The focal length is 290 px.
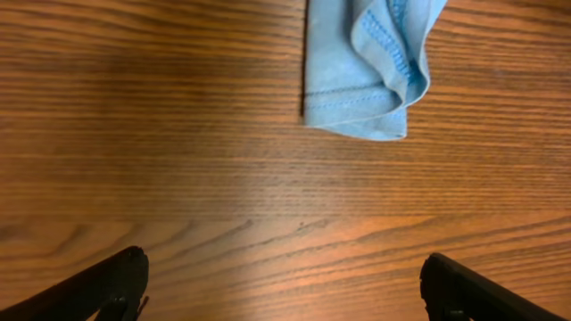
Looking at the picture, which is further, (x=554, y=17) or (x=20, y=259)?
(x=20, y=259)

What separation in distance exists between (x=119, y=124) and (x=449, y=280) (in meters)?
0.149

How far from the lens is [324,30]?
130mm

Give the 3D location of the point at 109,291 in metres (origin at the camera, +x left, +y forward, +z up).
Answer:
(0.047, 0.076, -0.034)

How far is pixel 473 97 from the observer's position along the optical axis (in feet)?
0.498

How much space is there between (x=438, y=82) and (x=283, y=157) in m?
0.088

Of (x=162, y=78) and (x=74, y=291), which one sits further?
(x=162, y=78)

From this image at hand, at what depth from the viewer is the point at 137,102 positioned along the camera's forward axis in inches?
5.38

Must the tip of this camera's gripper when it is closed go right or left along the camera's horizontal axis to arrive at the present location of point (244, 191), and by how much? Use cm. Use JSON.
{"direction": "left", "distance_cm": 2.3}

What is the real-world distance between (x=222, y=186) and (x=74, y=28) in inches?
3.81

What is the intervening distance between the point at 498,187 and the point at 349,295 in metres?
0.121

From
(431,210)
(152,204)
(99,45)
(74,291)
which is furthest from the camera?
(431,210)

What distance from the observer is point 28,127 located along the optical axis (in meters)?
0.136

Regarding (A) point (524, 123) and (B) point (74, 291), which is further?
(A) point (524, 123)

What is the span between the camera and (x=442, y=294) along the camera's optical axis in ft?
0.275

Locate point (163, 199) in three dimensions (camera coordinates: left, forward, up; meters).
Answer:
(0.067, 0.159, -0.021)

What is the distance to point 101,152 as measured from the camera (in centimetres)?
14.4

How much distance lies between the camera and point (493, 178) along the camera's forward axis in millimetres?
175

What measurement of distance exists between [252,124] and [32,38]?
0.099m

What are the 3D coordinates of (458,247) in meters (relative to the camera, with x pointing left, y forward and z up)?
(-0.117, 0.197, -0.059)

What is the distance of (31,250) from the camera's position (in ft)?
0.538

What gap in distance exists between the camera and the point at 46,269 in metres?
0.171

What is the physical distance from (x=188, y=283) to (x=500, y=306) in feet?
0.564

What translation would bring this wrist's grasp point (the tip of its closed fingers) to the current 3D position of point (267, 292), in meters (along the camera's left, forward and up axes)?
(0.012, 0.102, -0.056)

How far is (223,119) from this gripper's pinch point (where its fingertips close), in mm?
79

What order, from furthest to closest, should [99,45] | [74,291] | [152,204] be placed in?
[152,204]
[99,45]
[74,291]

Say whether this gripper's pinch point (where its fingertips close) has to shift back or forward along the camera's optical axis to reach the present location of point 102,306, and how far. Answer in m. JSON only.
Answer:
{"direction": "back", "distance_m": 0.022}
